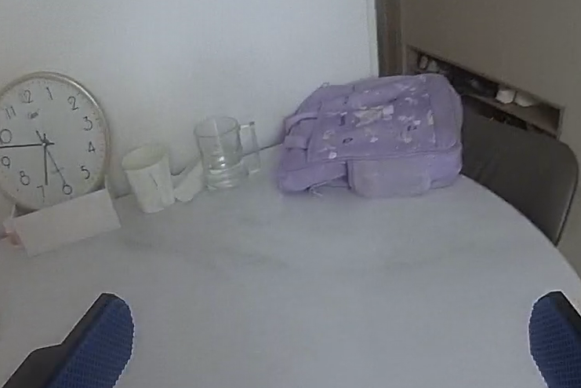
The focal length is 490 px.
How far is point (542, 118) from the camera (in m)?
2.231
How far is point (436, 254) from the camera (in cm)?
70.5
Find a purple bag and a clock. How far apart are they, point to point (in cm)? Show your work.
Purple bag: pixel (376, 136), depth ≈ 85.0 cm
Clock: pixel (45, 132), depth ≈ 75.8 cm
Difference in the image plane ≈ 58.9 cm
Depth difference = 85.0 - 75.8 = 9.2 cm
Straight-line distance = √(difference in the image plane² + depth difference²) = √(58.9² + 9.2²) = 59.6 cm
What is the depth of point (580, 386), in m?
0.082
